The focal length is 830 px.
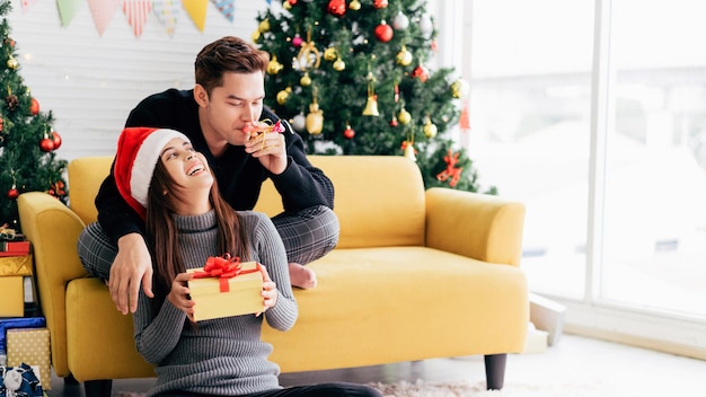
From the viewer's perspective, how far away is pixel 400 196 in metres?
3.17

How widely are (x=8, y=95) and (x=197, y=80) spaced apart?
1.11 m

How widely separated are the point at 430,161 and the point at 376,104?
0.39 metres

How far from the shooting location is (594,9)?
3654 millimetres

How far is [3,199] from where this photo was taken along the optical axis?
2951mm

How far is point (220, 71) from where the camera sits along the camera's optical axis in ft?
6.98

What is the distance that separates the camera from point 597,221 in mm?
3654

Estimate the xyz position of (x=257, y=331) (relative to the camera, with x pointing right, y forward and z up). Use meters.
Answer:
(-0.23, 2.04, -0.33)

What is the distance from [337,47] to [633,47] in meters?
1.28

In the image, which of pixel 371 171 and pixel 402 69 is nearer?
pixel 371 171

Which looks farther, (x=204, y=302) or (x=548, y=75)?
(x=548, y=75)

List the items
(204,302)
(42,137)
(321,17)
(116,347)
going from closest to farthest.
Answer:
(204,302) → (116,347) → (42,137) → (321,17)

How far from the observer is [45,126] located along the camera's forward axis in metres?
3.03

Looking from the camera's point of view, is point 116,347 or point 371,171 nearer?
point 116,347

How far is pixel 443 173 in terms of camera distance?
3.71 metres

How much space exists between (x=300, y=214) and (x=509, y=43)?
2106 mm

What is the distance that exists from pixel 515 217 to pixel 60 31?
2215 mm

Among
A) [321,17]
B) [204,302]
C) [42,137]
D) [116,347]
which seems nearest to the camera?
[204,302]

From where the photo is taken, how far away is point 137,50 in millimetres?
3869

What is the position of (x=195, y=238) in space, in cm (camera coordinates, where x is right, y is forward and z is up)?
(-38, 203, -10)

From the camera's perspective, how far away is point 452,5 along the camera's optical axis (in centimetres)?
443

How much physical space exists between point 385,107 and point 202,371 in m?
2.02

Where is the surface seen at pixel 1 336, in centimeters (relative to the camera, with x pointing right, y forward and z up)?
(-101, 240, -40)
